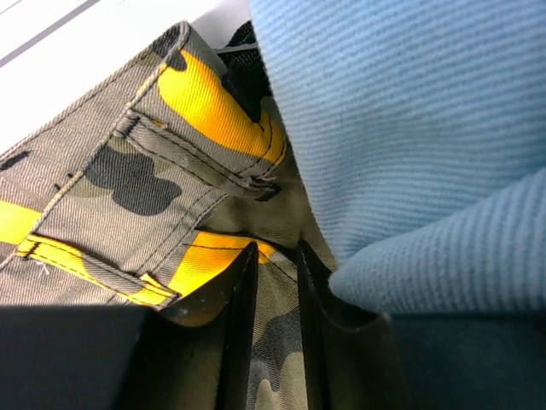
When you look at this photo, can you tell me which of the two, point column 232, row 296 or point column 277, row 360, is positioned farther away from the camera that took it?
point column 277, row 360
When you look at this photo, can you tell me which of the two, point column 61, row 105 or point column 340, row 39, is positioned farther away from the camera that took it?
point column 61, row 105
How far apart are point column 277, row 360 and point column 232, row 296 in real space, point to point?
about 8 cm
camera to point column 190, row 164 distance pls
about 12 cm
